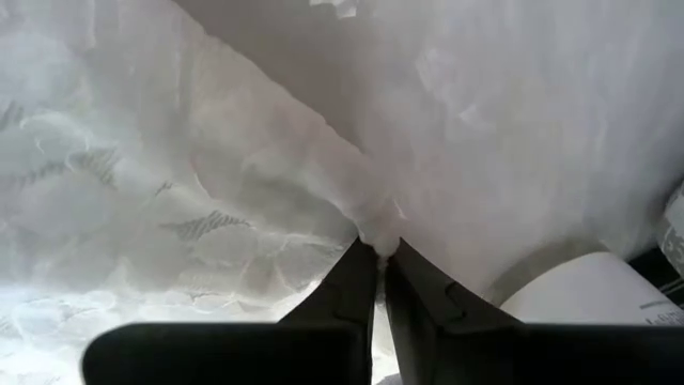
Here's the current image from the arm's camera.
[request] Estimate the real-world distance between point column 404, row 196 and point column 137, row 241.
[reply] 8 cm.
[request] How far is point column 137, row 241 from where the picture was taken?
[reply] 9 cm.
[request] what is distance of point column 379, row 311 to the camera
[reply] 11 cm.
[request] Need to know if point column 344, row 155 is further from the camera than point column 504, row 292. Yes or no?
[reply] No.
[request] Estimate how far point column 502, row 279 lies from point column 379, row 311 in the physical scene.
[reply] 7 cm.
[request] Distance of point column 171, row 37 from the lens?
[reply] 7 cm.
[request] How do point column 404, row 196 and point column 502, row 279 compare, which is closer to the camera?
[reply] Point column 404, row 196.
